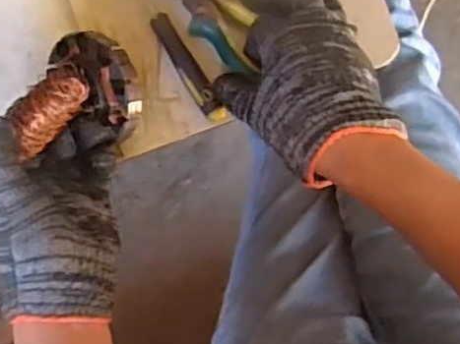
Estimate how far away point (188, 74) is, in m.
0.464
